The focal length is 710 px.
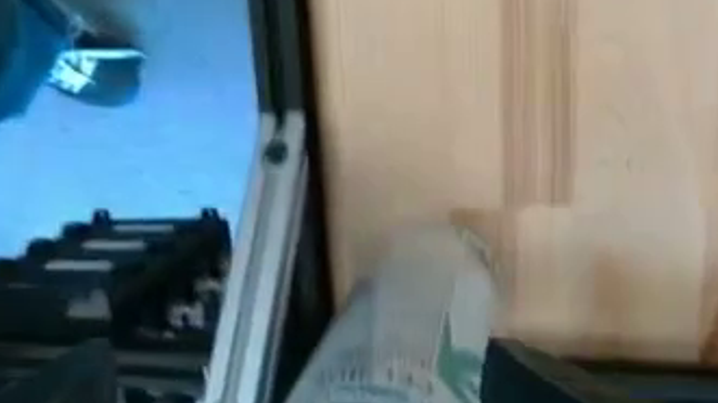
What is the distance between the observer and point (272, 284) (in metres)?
0.26

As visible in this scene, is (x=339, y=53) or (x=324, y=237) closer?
(x=339, y=53)

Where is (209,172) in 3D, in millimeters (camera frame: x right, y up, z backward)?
(-254, 50, -1166)

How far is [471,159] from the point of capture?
29.4 centimetres

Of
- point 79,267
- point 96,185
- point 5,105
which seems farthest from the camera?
point 96,185

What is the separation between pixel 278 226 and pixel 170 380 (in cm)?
10.9

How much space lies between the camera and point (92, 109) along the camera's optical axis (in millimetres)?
1169

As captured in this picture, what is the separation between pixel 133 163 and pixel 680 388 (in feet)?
3.41

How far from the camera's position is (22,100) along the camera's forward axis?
72.5cm

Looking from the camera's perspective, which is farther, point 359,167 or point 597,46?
point 359,167

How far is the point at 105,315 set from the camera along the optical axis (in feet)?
1.14

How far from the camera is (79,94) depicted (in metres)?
1.07

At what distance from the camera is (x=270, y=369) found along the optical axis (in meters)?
0.25

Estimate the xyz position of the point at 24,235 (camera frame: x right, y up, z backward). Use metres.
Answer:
(-0.639, -0.062, -1.261)

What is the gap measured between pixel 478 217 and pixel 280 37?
110 millimetres

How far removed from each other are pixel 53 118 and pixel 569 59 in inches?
43.42

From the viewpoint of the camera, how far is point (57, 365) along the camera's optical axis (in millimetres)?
82

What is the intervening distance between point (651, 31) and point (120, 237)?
1.111 ft

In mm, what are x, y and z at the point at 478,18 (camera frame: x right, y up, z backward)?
(43, 68, -278)

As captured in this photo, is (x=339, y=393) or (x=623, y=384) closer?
(x=339, y=393)

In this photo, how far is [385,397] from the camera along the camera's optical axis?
0.16m

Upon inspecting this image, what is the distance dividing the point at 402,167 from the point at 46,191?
1.10 m

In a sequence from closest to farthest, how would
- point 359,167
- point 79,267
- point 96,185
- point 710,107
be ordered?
point 710,107 < point 359,167 < point 79,267 < point 96,185
